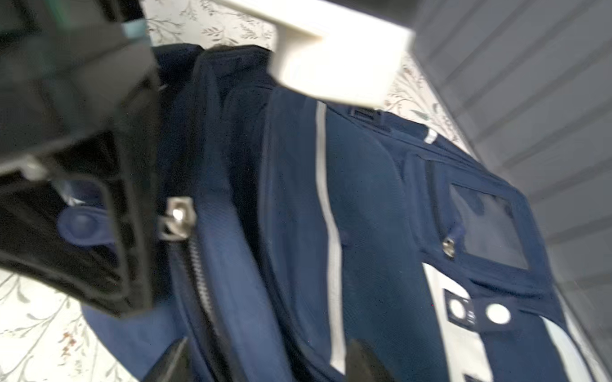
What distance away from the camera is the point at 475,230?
341 millimetres

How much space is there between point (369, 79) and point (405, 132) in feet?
1.015

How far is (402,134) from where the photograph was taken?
1.205 feet

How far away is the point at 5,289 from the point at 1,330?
2.4 centimetres

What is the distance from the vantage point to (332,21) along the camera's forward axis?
7.0 centimetres

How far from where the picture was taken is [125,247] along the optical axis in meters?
0.090

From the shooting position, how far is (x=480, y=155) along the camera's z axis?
0.536m

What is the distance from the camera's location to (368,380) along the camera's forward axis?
8.2cm

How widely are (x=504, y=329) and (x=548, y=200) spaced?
0.266 meters

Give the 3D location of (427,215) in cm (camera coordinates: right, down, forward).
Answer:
(11.9, 2.3, 32.1)

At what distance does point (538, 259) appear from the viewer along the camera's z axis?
0.347 m

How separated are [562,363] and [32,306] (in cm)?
41.2

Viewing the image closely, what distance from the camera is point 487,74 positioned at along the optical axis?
0.517 m

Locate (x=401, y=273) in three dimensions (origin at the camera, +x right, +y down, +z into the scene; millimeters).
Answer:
(72, 60, 248)

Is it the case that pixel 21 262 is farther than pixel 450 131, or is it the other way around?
pixel 450 131

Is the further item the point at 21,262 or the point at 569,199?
the point at 569,199

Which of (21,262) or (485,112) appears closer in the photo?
(21,262)

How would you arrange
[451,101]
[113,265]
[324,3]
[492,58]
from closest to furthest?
[324,3] → [113,265] → [492,58] → [451,101]

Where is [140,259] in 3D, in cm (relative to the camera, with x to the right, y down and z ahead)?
(-5.5, 2.1, 9.4)

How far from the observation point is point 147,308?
0.107 meters

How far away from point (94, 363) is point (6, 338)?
54mm

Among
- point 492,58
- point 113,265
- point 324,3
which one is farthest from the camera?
point 492,58

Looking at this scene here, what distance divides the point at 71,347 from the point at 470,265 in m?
0.335
